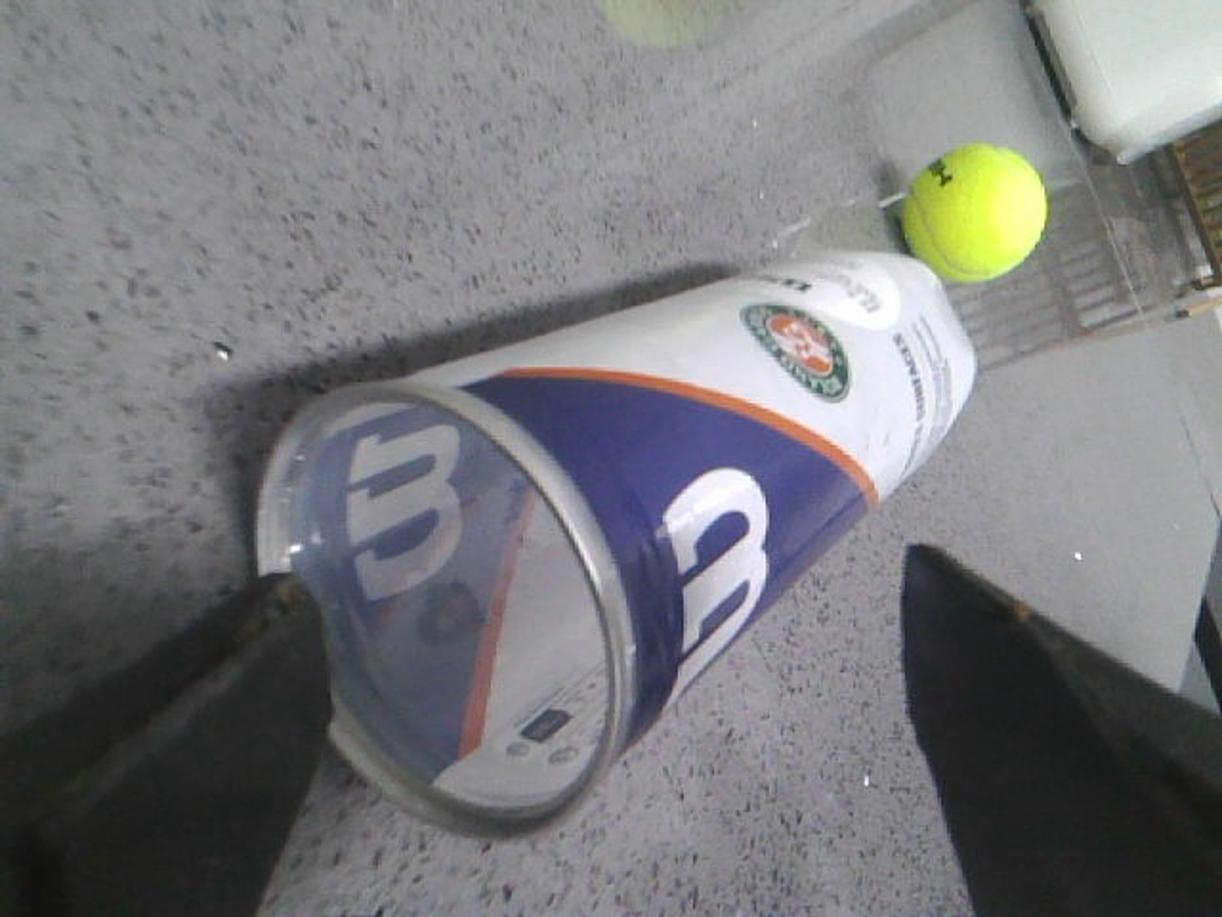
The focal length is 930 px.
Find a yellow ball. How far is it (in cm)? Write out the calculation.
Position in the image: (974, 218)
Endpoints: (929, 167), (1022, 260)
Size in pixels = sqrt((1022 - 929)**2 + (260 - 167)**2) = 132 px
Actual size ~ 6.4 cm
Depth = focal length * actual size / size in pixels = 930 * 6.4 / 132 = 45.1 cm
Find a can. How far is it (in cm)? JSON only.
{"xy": [451, 539], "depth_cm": 19.5}
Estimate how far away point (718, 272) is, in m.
0.33
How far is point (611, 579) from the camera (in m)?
0.13
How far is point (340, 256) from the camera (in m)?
0.20
